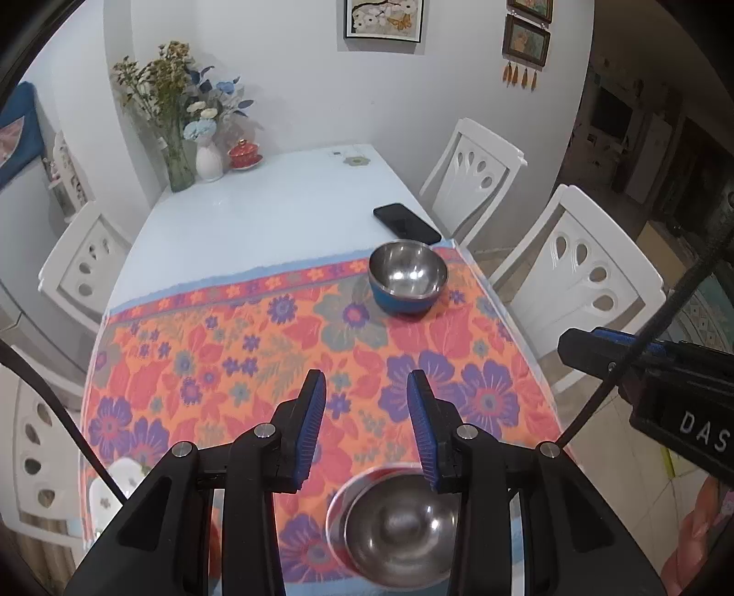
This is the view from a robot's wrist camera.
Q: How far back is the red lidded cup at x=244, y=155 relative to the black phone at x=406, y=223, as seen by the camera (millimetres)? No need to be exact. Tell me briefly.
A: Estimated 173 mm.
Q: How far back is the white table at x=257, y=220 relative to the floral cloth at x=257, y=349, as seen by the camera (millimetres)? No need to be exact. Tell me briefly.
A: Estimated 213 mm.
Q: How far back is the surface at x=546, y=110 relative to the surface at x=342, y=190, as seen by the camera (millimetres)? No need to be exact. Tell me briefly.
A: Estimated 188 mm.
